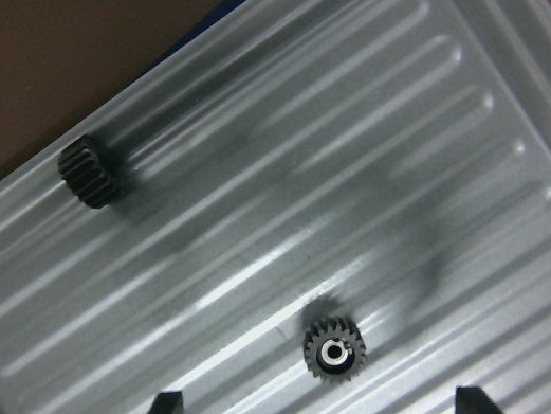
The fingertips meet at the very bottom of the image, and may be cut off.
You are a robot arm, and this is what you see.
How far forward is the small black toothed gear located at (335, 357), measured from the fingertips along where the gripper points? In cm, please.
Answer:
1.5 centimeters.
